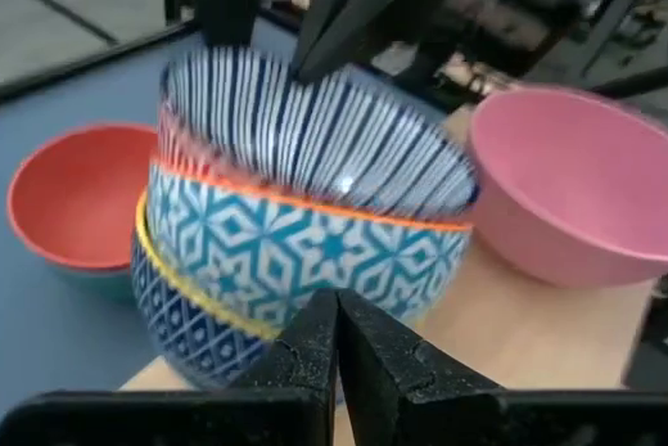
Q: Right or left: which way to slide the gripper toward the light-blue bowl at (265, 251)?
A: left
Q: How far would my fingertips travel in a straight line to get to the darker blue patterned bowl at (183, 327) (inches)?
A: 1.9
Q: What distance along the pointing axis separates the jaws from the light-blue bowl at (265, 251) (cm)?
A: 0.6
